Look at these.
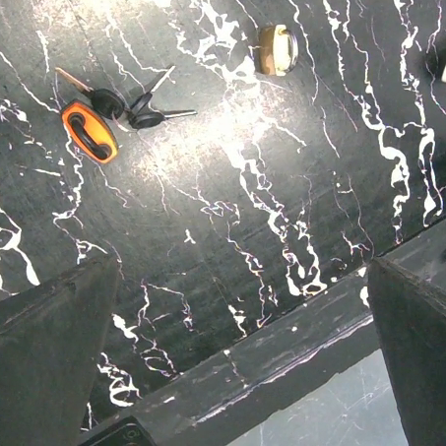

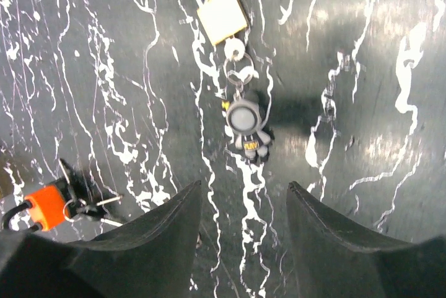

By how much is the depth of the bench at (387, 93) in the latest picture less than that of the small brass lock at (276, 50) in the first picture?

14.1 cm.

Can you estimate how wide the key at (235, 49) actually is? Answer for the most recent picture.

1.6 cm.

